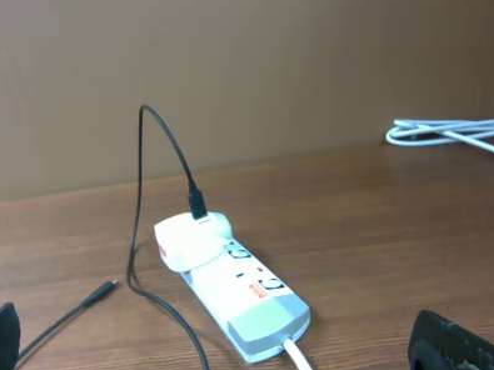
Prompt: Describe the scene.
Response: A white power strip lies on a brown surface with a white adapter or charger plugged in at one end and a black cable connected to it. Another black cable end lies to the left, and a bundled white cable sits at the back right. Dark gripper tips show at the lower left and right edges.

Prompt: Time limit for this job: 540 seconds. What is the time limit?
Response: 540 seconds

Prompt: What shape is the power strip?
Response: Long with rounded ends

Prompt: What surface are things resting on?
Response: They are on a brown wood-look tabletop.

Prompt: Not the length, the width: how wide is the socket located at (x=231, y=286), in centimetres?
Response: Somewhere near 6.5 centimetres.

